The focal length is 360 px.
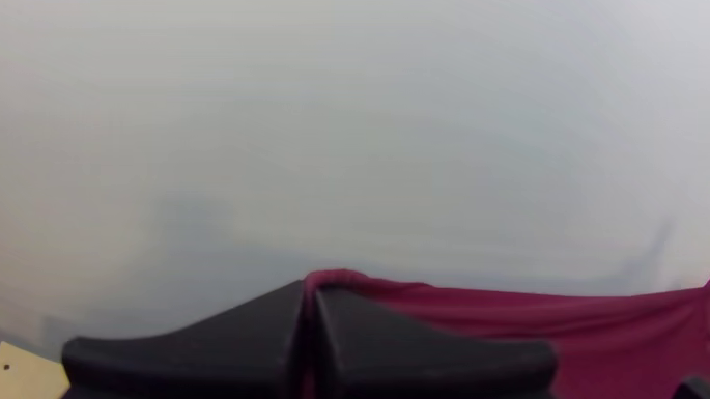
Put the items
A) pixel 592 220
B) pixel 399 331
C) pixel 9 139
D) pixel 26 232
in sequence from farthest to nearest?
pixel 592 220, pixel 26 232, pixel 9 139, pixel 399 331

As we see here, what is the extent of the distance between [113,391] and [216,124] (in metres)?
0.281

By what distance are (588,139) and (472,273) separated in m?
0.211

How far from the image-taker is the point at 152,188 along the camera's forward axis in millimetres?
297

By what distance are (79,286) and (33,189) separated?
0.426ft

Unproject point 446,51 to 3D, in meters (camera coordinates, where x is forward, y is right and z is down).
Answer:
(0.292, 0.084, -0.130)

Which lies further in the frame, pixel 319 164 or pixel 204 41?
pixel 319 164

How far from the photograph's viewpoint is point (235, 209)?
0.318 m

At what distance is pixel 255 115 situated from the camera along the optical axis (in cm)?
28.9

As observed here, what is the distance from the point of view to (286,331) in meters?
0.059

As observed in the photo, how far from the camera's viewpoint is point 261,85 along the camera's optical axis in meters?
0.280

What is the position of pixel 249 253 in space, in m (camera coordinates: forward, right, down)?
(0.338, -0.103, 0.053)

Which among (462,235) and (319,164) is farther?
(462,235)

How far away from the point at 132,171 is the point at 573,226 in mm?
506

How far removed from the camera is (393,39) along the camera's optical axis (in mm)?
282

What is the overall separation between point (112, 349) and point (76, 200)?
354mm

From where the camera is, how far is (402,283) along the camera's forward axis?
0.377m

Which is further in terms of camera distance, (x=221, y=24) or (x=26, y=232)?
(x=26, y=232)

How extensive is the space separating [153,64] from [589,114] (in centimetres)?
45.1

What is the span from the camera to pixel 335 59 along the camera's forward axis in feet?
0.924

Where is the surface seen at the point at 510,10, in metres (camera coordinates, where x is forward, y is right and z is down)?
(0.284, 0.154, -0.176)

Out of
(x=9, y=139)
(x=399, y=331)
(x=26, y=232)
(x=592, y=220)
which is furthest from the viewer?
(x=592, y=220)

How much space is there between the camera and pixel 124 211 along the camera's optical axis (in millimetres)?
300
